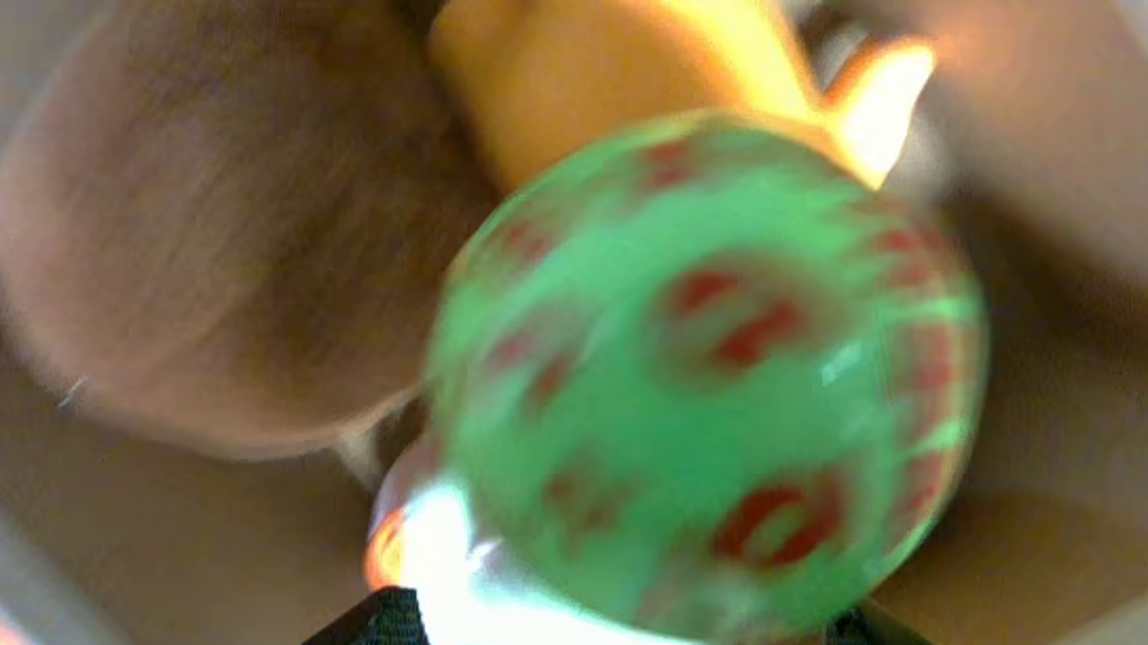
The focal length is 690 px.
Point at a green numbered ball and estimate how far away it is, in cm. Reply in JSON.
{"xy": [709, 349], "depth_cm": 6.9}
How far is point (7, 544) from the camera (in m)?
0.121
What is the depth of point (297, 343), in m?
0.120
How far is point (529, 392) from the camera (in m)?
0.073
